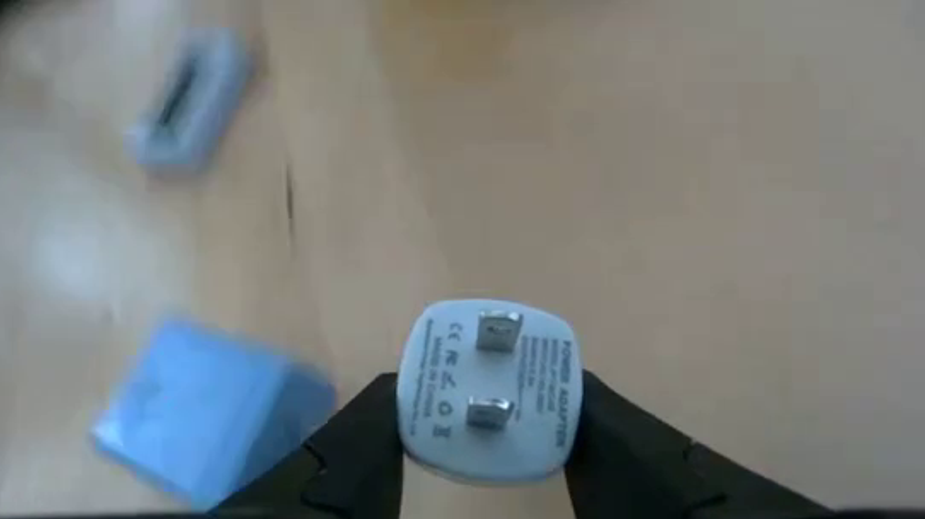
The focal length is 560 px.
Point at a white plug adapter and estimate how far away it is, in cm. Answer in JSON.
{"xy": [488, 390], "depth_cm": 9.1}
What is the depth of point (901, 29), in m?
0.151
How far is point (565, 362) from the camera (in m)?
0.091
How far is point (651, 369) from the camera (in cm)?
13.9
